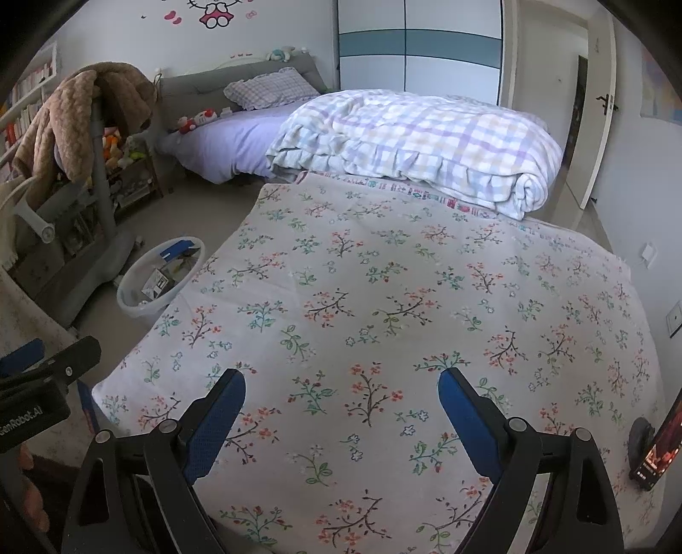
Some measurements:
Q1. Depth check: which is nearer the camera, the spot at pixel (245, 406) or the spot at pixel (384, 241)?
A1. spot at pixel (245, 406)

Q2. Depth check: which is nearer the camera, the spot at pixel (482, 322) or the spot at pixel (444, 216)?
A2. spot at pixel (482, 322)

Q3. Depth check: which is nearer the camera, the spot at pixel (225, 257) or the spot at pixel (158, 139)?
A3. spot at pixel (225, 257)

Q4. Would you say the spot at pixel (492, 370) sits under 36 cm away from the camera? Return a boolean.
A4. True

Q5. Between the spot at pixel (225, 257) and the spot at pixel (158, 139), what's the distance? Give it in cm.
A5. 169.0

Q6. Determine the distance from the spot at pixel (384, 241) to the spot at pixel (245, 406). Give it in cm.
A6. 27.6

